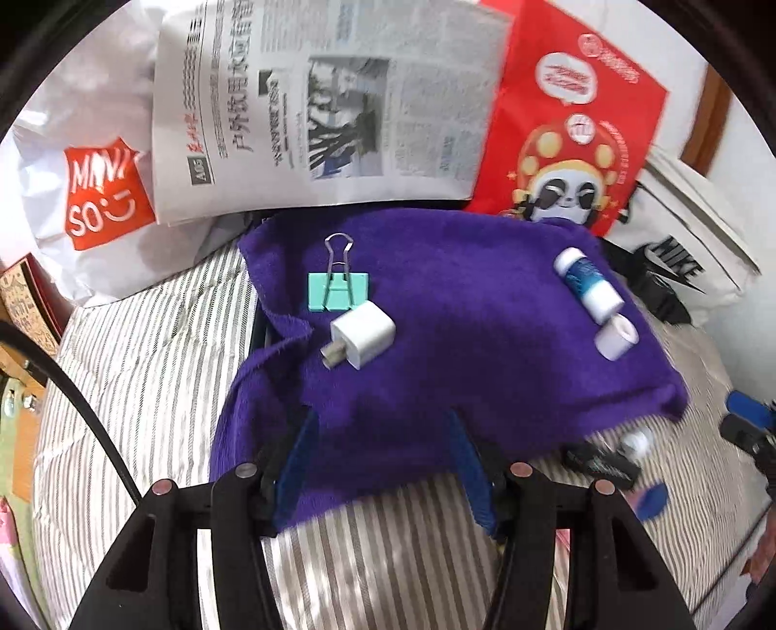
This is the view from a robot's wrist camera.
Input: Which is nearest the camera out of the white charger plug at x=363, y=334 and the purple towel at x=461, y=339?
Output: the white charger plug
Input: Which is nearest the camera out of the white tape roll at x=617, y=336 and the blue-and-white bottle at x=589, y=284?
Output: the white tape roll
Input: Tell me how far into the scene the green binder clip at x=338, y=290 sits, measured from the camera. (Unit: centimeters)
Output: 20.4 centimeters
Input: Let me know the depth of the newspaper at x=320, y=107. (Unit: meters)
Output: 0.166 meters
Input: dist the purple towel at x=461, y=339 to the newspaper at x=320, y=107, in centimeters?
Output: 20.0 centimeters
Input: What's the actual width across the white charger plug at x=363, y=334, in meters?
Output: 0.032 meters
